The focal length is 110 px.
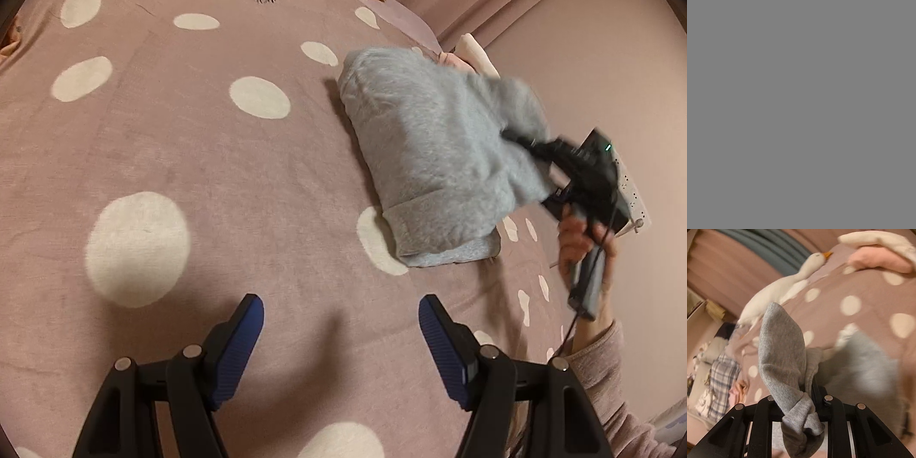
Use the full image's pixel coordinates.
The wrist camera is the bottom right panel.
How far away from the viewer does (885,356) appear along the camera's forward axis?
0.549 ft

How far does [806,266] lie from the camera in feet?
2.12

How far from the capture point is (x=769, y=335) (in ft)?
0.27

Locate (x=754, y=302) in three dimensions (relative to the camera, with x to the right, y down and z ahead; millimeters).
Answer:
(-312, -276, 636)

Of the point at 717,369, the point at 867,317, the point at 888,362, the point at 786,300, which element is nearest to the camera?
the point at 888,362

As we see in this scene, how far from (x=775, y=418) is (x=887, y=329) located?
26.2 centimetres

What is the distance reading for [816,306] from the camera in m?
0.39

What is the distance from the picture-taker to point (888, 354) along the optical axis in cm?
16.4

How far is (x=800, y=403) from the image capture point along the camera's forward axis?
0.226ft

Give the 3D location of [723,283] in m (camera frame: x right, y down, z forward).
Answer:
(-1.046, -0.837, 1.012)

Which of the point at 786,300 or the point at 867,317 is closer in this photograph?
the point at 867,317

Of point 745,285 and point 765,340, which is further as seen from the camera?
point 745,285

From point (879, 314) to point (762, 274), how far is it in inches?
48.91

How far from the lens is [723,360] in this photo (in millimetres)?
940

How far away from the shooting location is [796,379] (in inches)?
3.60

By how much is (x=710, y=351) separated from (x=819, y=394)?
1.52 m

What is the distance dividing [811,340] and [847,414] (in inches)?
12.45
